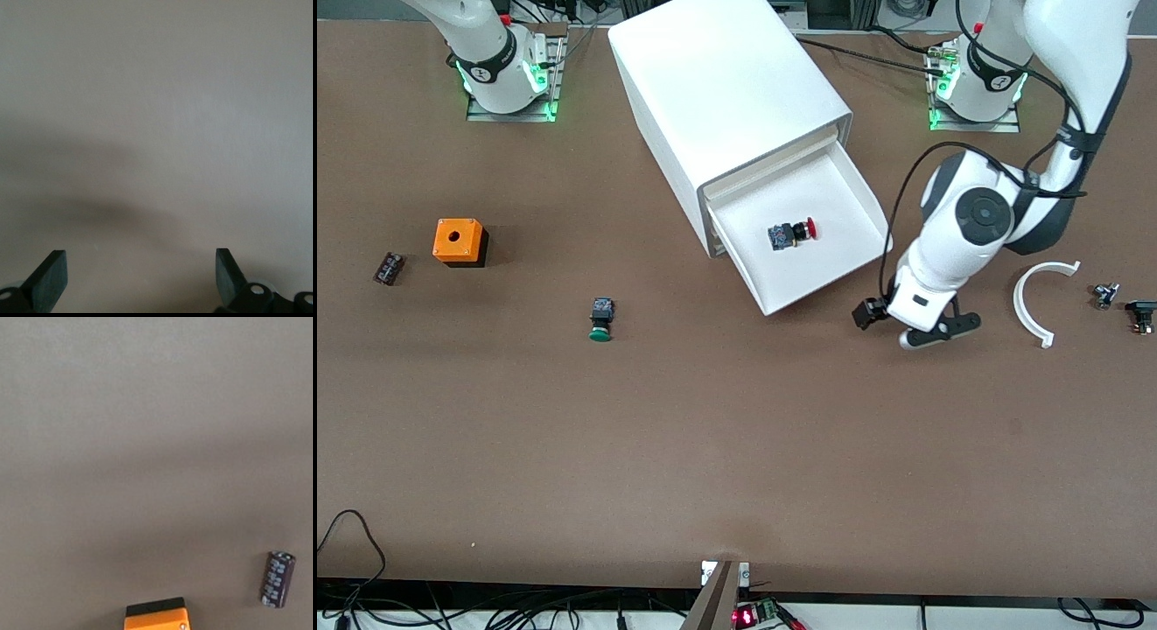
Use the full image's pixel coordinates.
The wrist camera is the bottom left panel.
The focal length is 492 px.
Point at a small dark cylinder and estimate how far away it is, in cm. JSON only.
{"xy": [276, 577], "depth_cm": 57.0}
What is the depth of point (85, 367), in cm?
51.5
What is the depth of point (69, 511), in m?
0.56
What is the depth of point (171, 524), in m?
0.57
